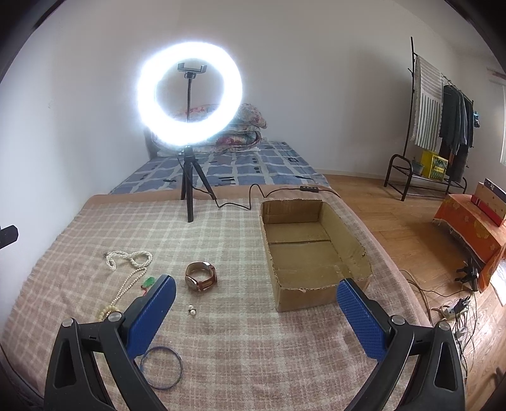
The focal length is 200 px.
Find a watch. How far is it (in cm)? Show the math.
Location: (201, 277)
Edge pixels: (184, 276), (217, 276)
Size in pixels = 217 - 184 = 33 px
Real size ≈ 5.8 cm
Distance from the camera = focal length × real size / size in pixels = 200 × 5.8 / 33 = 35.2 cm
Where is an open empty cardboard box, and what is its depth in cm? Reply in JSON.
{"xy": [310, 253], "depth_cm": 39.8}
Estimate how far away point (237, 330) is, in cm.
25.7
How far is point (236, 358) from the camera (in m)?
0.219
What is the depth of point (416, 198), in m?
1.504
